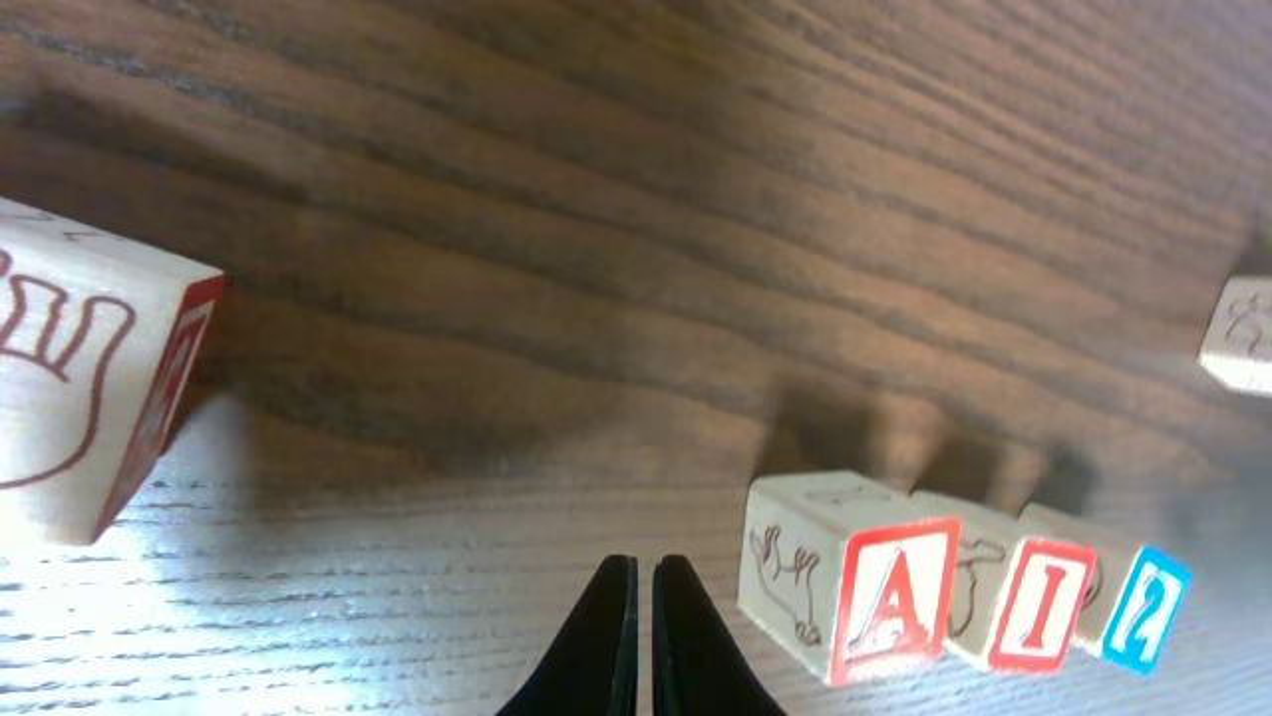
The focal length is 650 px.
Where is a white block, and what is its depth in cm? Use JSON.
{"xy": [1235, 357], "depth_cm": 20.2}
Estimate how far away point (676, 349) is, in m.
0.126
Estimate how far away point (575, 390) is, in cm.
11.8
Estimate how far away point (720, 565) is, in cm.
13.9
